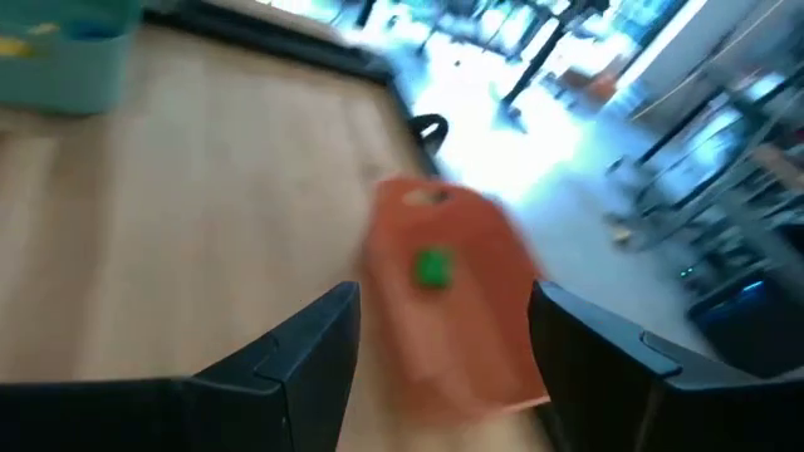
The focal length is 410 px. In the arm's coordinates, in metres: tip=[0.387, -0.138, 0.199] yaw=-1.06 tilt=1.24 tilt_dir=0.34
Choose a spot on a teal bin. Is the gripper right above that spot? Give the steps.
Teal bin: at (59, 68)
Where the gripper would land: below the picture
Gap right in the picture ≈ -0.233 m
Gap up in the picture ≈ 0.235 m
Picture right, in the arm's axes = (cos(yaw), sin(yaw)) = (cos(-1.06), sin(-1.06)) = (0.489, -0.872)
Picture up, in the arm's axes = (-sin(yaw), cos(yaw)) = (0.872, 0.489)
Move = gap right × picture right + gap up × picture up = -0.233 × (0.489, -0.872) + 0.235 × (0.872, 0.489) = (0.091, 0.318) m
New position = tip + move = (0.387, -0.138) + (0.091, 0.318) = (0.478, 0.180) m
Length of the move = √(0.091² + 0.318²) = 0.331 m
Lined up (within 0.02 m)? 0.331 ≥ 0.02, so no
